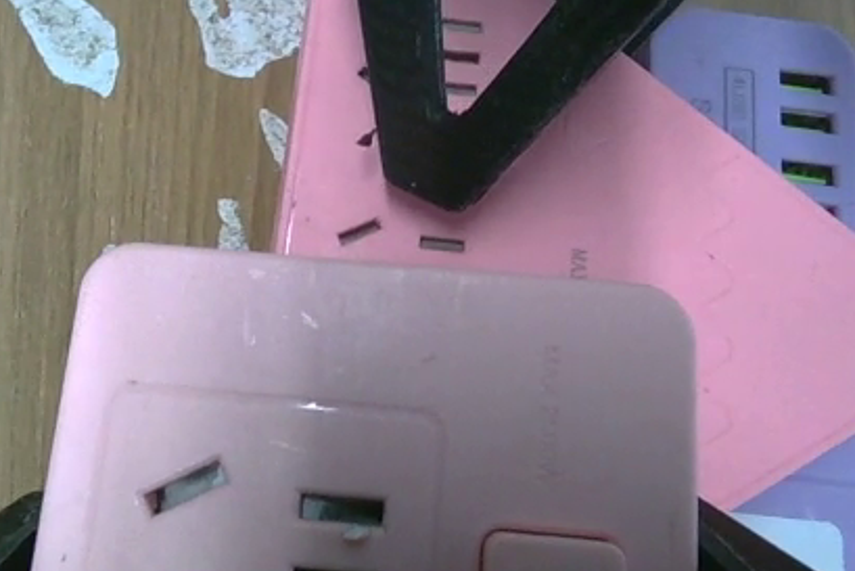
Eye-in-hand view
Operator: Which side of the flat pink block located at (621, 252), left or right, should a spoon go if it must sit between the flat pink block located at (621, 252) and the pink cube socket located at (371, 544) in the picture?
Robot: Left.
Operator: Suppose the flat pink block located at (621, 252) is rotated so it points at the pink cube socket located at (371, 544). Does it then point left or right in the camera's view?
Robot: Left.
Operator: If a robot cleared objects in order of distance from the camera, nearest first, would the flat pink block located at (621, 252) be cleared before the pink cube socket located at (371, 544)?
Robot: No.
